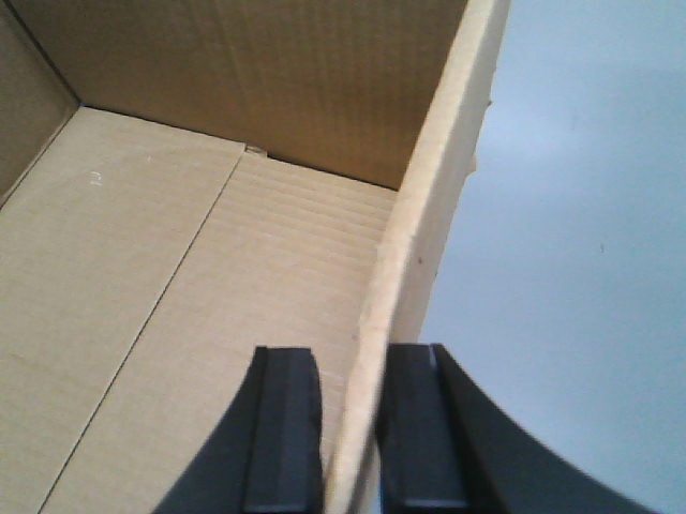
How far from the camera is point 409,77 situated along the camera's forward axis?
0.25 metres

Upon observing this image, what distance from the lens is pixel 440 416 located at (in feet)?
0.28

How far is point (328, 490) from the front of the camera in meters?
0.08

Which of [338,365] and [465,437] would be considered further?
[338,365]

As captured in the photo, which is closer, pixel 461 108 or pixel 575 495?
pixel 575 495

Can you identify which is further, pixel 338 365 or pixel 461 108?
pixel 338 365

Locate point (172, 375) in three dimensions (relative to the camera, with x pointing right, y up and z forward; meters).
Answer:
(-0.093, -0.074, 0.291)

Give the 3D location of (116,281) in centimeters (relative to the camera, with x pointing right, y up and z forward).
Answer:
(-13.6, -2.5, 32.2)

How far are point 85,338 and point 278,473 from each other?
0.877ft

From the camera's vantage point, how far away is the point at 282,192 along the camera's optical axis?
13.52 inches

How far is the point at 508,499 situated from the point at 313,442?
3.2 cm

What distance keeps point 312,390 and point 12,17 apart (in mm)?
321

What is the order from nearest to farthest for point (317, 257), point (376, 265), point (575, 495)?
point (575, 495)
point (376, 265)
point (317, 257)

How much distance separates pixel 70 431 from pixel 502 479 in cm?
27.9

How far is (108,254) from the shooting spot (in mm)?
330

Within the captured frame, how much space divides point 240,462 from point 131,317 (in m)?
0.26

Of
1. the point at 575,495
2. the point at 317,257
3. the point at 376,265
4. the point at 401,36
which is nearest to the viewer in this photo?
the point at 575,495

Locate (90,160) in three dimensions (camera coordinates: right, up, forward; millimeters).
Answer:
(-170, 54, 362)

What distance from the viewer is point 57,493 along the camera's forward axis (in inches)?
10.39

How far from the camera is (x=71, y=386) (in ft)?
0.95

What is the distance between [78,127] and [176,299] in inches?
6.26

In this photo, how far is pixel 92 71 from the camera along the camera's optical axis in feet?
1.20

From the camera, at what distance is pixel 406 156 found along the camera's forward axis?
302mm
